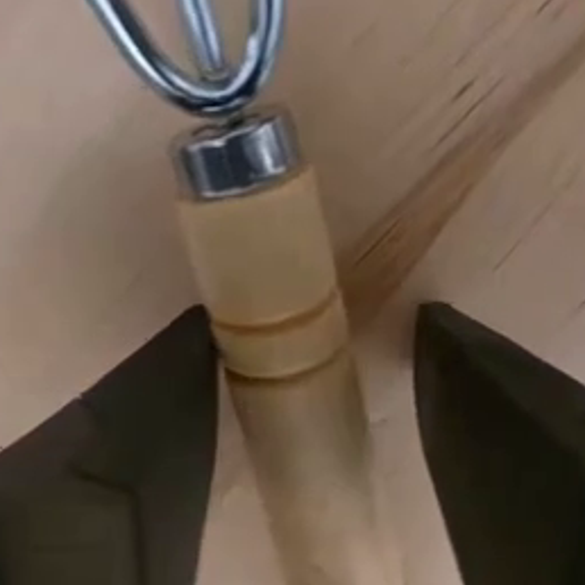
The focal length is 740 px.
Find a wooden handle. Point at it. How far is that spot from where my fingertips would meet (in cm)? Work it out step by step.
Where the fingertips would meet: pixel (320, 333), depth ≈ 10.9 cm
Wooden handle: pixel (259, 246), depth ≈ 8.8 cm
Forward = object depth - fingertip depth = 8.8 - 10.9 = -2.1 cm
Right of the fingertips ≈ -0.9 cm
Down from the fingertips ≈ -1.4 cm
Distance = sqrt(forward^2 + right^2 + down^2) = sqrt((-2.1)^2 + (-0.9)^2 + (-1.4)^2) = 2.7 cm
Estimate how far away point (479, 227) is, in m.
0.108
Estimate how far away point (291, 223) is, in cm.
8.9
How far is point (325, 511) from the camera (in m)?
0.099
